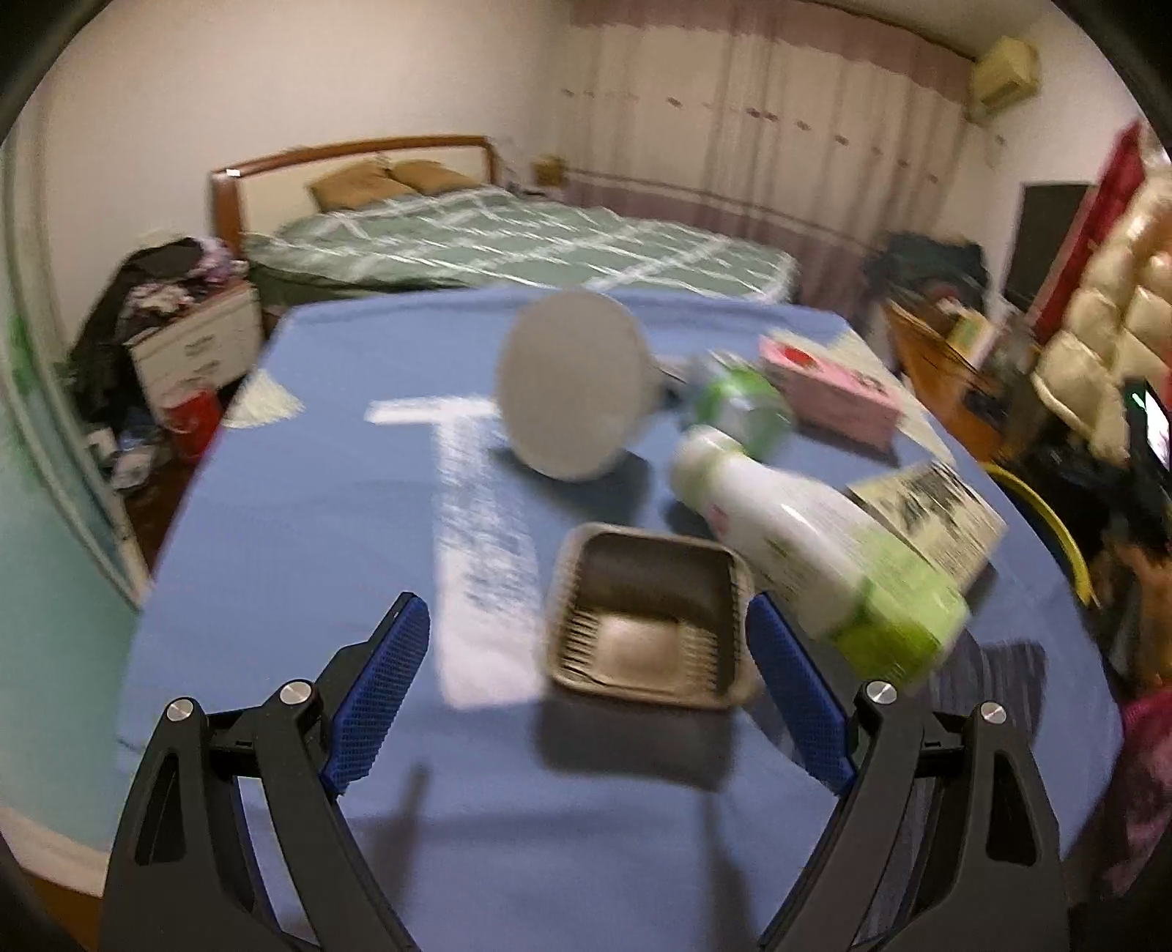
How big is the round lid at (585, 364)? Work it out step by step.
Real span ≈ 9.6 cm
Endpoints: (519, 460), (626, 307)
Span in the image = √((626 - 519)² + (460 - 307)²) = 187 px
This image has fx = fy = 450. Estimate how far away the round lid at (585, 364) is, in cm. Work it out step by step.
Depth = focal length · real span / span in the image = 450 · 9.6 / 187 = 23.1 cm
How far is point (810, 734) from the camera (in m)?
0.07
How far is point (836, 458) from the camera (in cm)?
28.2
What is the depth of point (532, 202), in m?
2.21
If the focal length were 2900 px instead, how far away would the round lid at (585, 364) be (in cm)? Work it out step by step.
Depth = focal length · real span / span in the image = 2900 · 9.6 / 187 = 148.9 cm
